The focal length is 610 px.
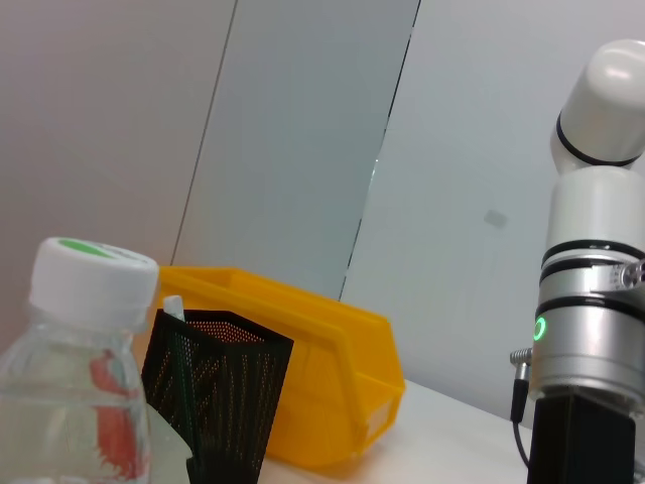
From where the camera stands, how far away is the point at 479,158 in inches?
36.48

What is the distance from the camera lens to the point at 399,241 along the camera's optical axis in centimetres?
96.9

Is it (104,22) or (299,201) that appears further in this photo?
(299,201)

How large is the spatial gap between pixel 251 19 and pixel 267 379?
1.283 feet

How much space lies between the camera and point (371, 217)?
3.236 ft

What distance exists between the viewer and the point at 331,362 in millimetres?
481

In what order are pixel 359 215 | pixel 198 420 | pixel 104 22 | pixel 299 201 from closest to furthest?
pixel 198 420 < pixel 104 22 < pixel 299 201 < pixel 359 215

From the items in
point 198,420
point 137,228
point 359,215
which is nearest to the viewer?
point 198,420

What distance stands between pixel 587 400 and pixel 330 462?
0.751 feet

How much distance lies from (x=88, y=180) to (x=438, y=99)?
23.74 inches

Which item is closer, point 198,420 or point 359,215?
point 198,420

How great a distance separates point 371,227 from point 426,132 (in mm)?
171

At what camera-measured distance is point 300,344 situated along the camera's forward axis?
1.609 feet

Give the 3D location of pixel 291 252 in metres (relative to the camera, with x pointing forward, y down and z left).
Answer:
(0.833, 0.011, 0.033)

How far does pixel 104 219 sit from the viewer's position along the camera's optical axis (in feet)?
1.777

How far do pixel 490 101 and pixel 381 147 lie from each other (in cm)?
17.7

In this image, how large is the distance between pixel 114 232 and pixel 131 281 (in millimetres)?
411

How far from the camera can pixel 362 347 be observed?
60.6 centimetres

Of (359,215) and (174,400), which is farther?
(359,215)

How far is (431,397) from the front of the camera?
844 mm

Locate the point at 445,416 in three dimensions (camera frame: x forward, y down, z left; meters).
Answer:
(0.769, 0.215, -0.162)

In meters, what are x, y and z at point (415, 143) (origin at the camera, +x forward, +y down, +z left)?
(0.963, -0.159, -0.157)

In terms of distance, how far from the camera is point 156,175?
1.904 ft
